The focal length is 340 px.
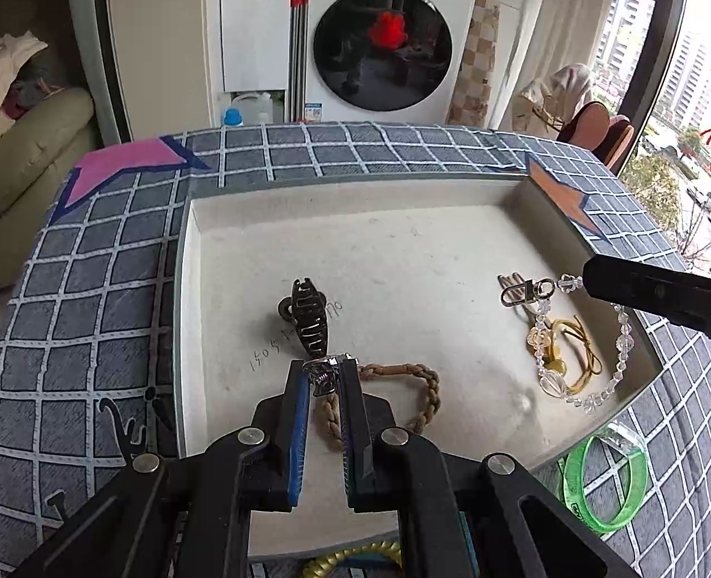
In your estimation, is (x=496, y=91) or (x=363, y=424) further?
(x=496, y=91)

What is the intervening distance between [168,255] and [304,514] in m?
0.188

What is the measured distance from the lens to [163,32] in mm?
573

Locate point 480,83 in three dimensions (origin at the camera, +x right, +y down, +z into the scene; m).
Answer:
(0.536, -0.838, 1.167)

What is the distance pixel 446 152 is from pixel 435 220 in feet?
0.449

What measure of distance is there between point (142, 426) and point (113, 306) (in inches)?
3.48

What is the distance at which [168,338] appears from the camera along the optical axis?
0.176 m

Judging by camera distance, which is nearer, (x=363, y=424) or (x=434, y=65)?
(x=363, y=424)

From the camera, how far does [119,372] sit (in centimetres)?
15.8

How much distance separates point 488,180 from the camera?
27.3 centimetres

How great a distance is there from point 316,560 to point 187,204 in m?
0.215

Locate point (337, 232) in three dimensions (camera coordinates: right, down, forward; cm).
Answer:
(-1.3, -4.0, 24.2)

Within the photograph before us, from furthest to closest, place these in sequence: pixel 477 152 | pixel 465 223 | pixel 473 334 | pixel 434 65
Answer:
pixel 434 65 > pixel 477 152 > pixel 465 223 > pixel 473 334

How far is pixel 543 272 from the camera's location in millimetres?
252

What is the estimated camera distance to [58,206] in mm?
229

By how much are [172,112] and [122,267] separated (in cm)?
81.4

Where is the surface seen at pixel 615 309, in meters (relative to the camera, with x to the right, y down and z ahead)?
(0.203, 0.017, 0.208)

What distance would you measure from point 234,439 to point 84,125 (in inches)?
40.83

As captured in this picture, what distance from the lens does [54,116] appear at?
1.640 feet

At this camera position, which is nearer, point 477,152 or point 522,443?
point 522,443

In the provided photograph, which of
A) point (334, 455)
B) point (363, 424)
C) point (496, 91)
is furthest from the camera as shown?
point (496, 91)

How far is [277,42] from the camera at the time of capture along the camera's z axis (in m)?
0.921

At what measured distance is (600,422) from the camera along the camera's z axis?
146mm
